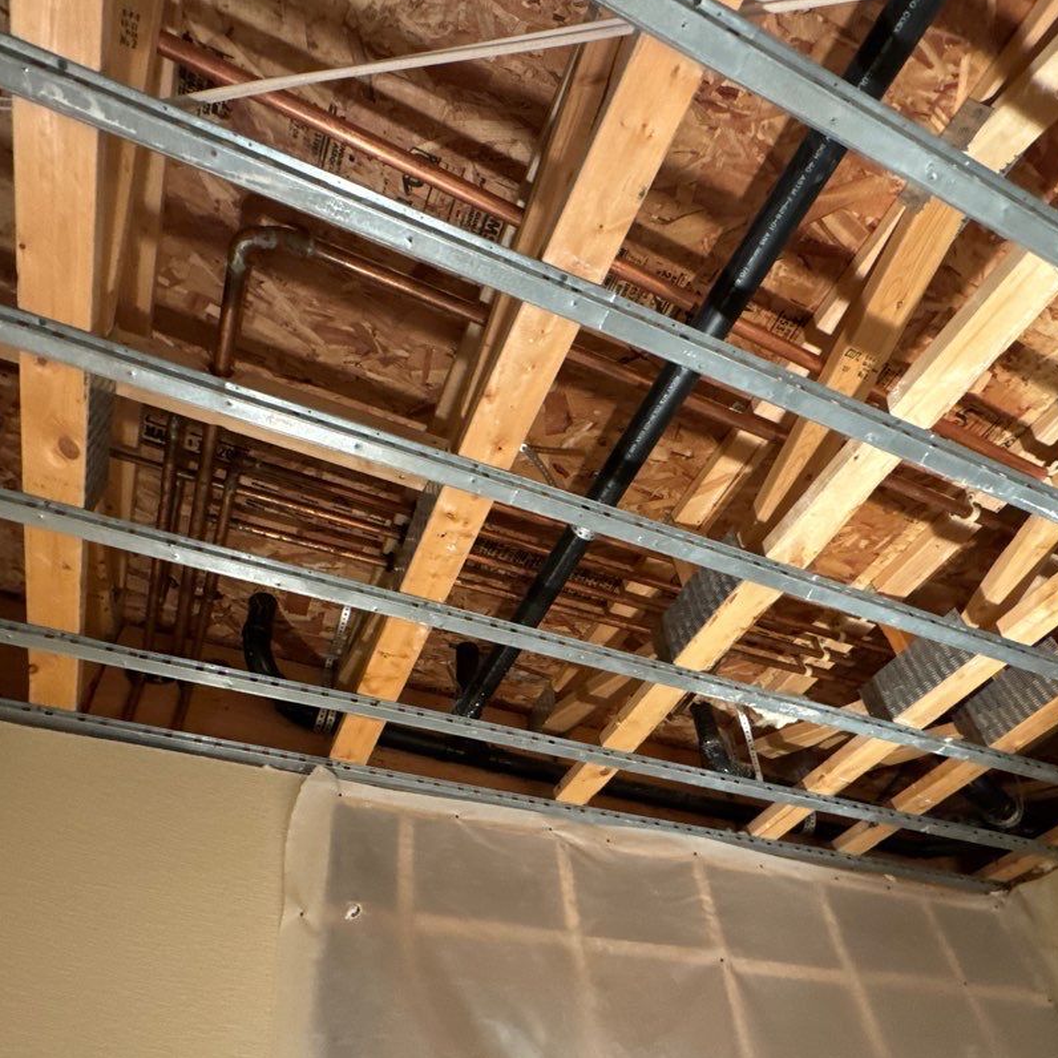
| viewer distance to the gray metal strip at <455, 625> | 2.0 m |
| viewer distance to the copper pipe at <219, 540> | 2.3 m |
| viewer distance to the black pipe at <464, 746> | 2.7 m |
